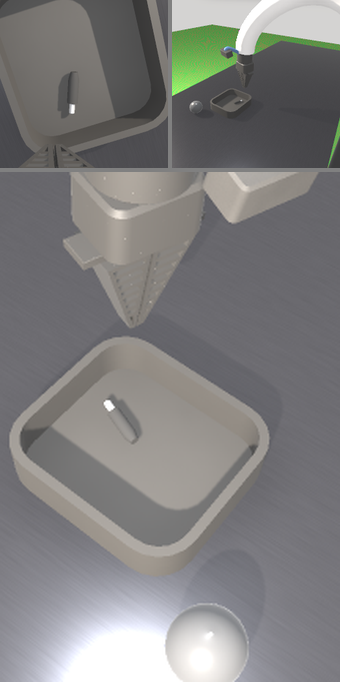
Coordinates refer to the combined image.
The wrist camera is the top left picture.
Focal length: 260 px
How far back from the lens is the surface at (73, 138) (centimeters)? Maybe 25.0 cm.
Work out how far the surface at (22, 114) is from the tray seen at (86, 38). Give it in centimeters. It's about 9.4 cm.
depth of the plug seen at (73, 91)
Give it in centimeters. 24.7 cm, roughly.
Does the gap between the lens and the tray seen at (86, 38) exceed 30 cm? No.
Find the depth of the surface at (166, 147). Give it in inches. 11.5 in from the camera.
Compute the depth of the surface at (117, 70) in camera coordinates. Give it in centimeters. About 26.1 cm from the camera.
